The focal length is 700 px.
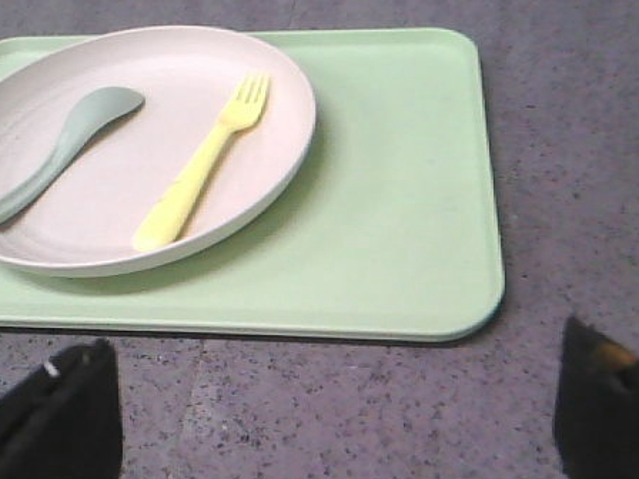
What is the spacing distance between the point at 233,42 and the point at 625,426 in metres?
0.42

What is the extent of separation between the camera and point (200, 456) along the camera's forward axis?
29.9 centimetres

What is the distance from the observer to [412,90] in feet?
1.50

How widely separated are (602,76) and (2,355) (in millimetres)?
389

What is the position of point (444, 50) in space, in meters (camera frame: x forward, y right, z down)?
(0.486, 0.088, -0.133)

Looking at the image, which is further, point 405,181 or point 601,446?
point 405,181

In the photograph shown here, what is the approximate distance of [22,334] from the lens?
35.2cm

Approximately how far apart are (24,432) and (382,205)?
0.31 m

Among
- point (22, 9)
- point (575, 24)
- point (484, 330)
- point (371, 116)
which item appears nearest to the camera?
point (484, 330)

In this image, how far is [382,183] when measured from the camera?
39.9 centimetres

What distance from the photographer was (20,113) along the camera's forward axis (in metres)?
0.46

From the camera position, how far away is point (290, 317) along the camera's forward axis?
0.34 meters

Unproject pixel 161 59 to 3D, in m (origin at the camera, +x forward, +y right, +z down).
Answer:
(0.485, -0.110, -0.126)

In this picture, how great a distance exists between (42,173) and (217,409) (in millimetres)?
199

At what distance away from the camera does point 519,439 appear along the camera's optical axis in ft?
0.96

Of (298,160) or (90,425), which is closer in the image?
(90,425)

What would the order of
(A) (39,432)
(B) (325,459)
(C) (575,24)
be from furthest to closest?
(C) (575,24), (B) (325,459), (A) (39,432)

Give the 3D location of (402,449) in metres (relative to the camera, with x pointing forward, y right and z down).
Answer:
(0.293, 0.034, 0.085)

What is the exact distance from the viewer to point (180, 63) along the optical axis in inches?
19.02

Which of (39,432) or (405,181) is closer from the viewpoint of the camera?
(39,432)

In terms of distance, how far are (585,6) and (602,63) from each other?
0.08 meters

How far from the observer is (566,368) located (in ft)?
0.37
